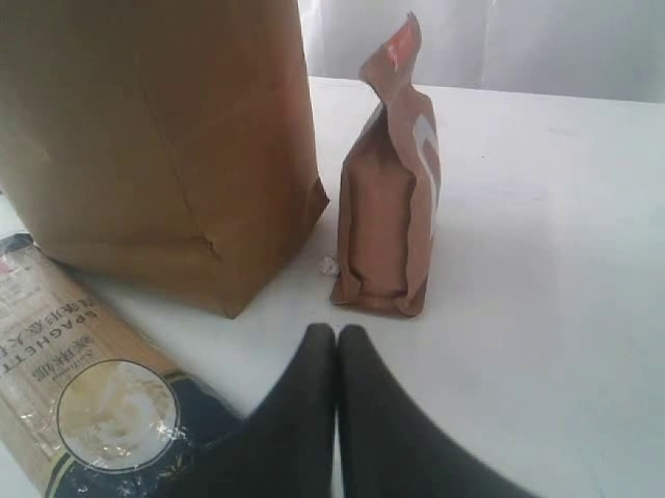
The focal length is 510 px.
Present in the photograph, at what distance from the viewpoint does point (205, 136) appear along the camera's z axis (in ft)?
0.905

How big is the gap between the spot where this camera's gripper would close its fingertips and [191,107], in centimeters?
18.5

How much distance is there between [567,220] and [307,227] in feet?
0.763

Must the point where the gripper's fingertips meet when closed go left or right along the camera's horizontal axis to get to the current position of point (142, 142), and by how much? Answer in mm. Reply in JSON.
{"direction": "left", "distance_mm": 98}

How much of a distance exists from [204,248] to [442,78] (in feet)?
1.927

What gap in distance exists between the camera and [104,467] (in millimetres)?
254

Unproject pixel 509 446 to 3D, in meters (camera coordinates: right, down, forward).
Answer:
(0.098, 0.121, 0.284)

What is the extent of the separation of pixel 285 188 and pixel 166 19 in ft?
0.469

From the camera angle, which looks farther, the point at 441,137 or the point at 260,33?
the point at 441,137

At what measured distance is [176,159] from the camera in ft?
0.896

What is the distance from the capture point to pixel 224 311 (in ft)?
1.170

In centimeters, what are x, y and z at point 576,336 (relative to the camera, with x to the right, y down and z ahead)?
(16.5, 7.4, 34.8)

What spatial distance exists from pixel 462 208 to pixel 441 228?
0.040 metres

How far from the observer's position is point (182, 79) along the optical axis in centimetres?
25.4

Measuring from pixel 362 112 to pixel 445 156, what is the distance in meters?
0.141

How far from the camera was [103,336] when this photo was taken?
0.320m

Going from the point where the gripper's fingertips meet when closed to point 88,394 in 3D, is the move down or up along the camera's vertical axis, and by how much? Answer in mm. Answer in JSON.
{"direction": "down", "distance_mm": 61}

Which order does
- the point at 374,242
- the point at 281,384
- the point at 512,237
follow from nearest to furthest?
the point at 281,384 < the point at 374,242 < the point at 512,237

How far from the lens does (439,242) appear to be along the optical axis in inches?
17.01

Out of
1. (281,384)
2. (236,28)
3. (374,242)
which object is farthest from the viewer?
(374,242)

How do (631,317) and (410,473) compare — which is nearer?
(410,473)

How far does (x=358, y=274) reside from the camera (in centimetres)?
35.0

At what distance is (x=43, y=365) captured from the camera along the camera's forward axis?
304 millimetres

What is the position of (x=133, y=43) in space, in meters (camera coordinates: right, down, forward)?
(-0.091, -0.085, 0.238)

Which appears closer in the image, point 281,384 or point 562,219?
point 281,384

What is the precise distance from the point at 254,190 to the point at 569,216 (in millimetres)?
296

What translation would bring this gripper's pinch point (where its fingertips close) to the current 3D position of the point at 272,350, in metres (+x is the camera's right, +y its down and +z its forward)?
(-0.039, 0.050, 0.221)
